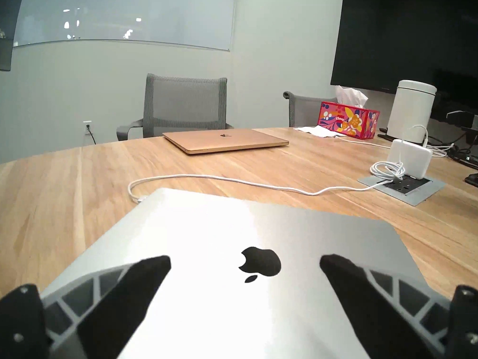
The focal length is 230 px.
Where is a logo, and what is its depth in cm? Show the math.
Location: (259, 263)
Edge pixels: (238, 267), (278, 256)
Apparent span = √((278 - 238)² + (267 - 256)²) = 41 px
Physical span ≈ 3.9 cm
Distance = focal length × physical span / apparent span = 230 × 3.9 / 41 = 21.9 cm
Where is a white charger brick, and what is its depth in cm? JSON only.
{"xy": [408, 161], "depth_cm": 50.9}
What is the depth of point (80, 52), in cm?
159.6
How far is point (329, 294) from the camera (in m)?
0.18
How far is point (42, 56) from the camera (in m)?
1.43
